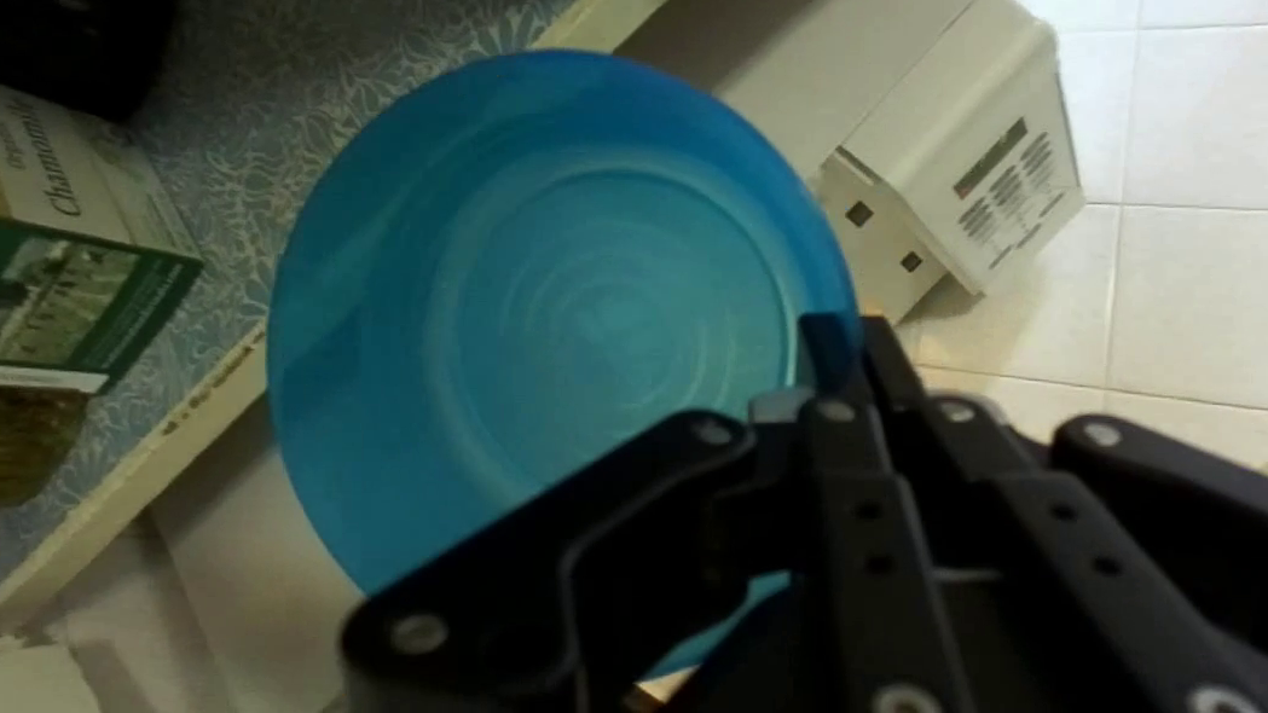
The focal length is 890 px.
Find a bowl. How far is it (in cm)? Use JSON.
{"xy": [611, 278], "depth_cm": 18.0}
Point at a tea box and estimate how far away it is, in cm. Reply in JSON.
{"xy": [30, 255], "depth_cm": 27.1}
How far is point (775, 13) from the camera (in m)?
0.35
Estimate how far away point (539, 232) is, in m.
0.18
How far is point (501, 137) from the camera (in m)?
0.17
